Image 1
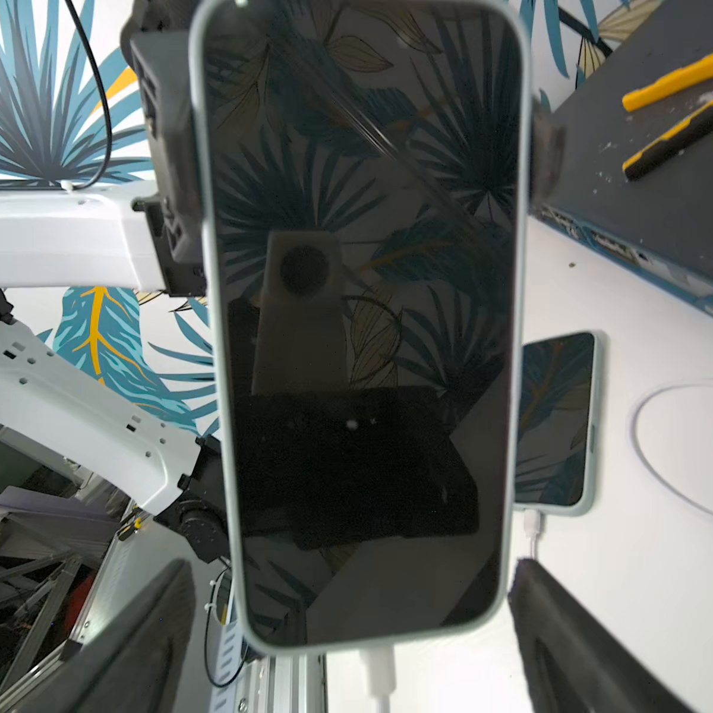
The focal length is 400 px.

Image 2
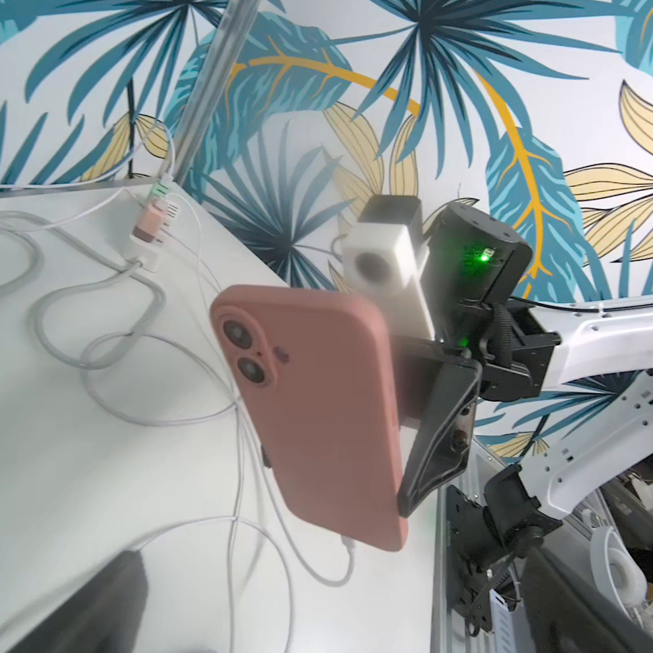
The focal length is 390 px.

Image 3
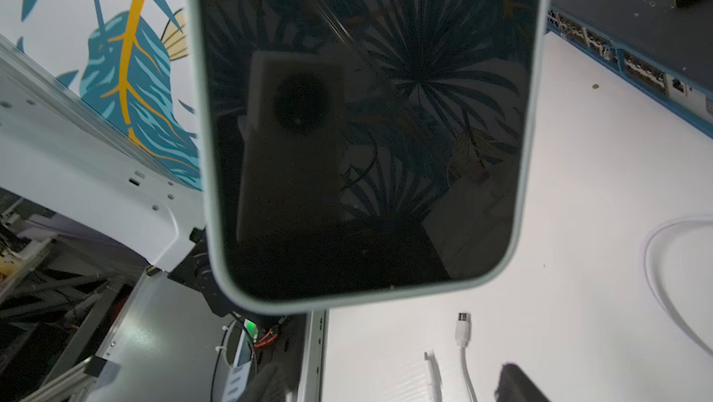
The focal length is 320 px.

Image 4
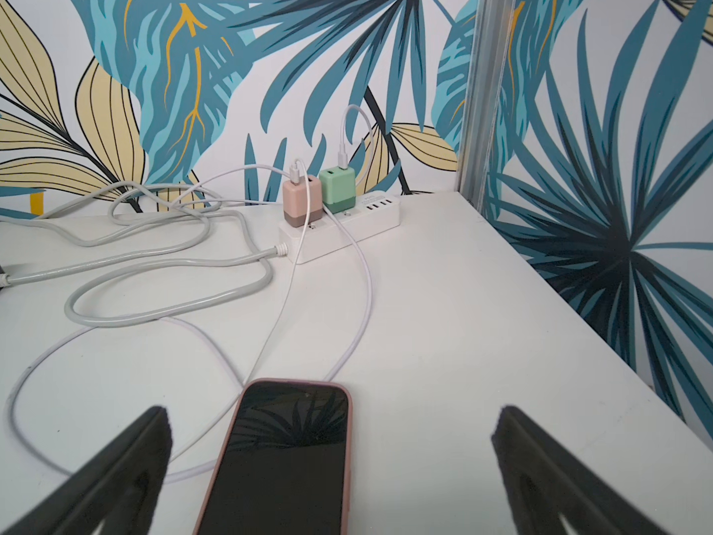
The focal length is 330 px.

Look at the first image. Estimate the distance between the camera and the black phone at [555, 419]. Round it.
31 centimetres.

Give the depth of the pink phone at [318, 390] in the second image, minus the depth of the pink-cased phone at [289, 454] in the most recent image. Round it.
-4 centimetres.

